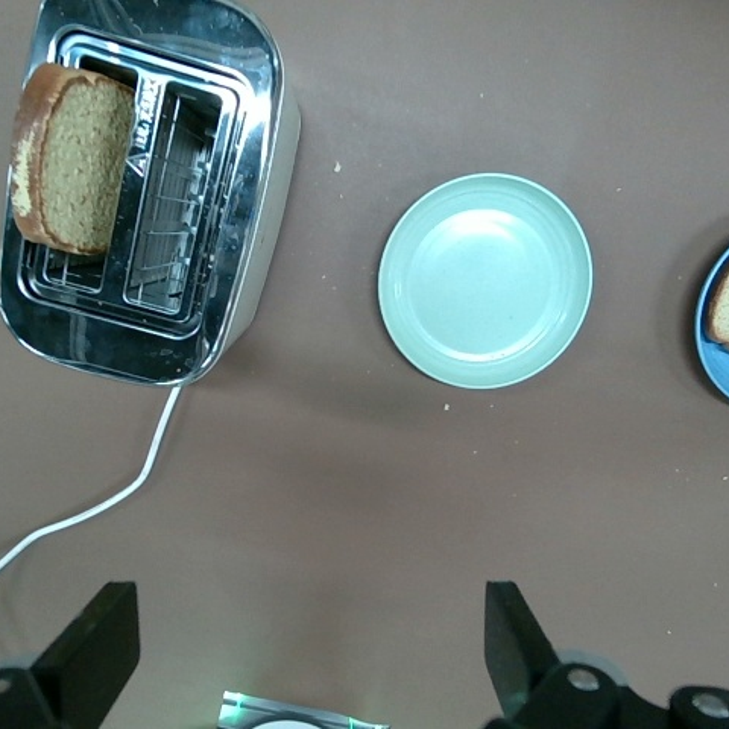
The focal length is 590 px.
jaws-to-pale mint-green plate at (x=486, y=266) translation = right 14 cm, up 13 cm and forward 41 cm
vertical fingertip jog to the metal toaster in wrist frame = up 8 cm
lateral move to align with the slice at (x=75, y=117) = left 15 cm
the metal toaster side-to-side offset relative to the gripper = left 12 cm
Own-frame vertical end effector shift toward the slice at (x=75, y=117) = up
